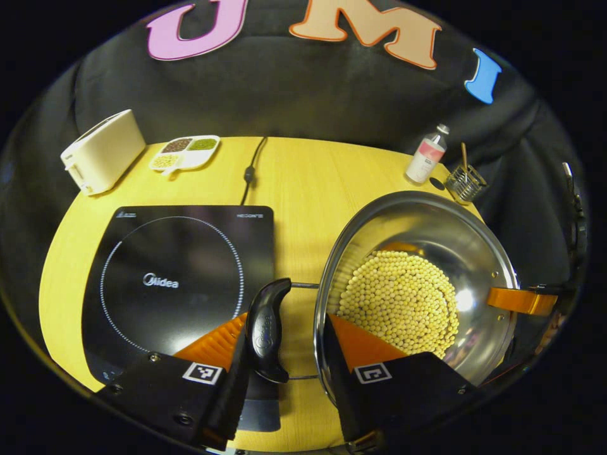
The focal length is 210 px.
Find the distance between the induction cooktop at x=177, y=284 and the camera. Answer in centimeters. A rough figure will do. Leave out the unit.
18
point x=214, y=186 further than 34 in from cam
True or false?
False
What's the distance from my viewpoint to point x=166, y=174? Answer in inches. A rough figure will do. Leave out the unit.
13
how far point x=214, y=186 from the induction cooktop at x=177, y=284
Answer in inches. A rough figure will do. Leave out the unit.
9
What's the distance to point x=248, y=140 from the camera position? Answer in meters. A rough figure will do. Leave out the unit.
0.46
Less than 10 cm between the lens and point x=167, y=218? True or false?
False
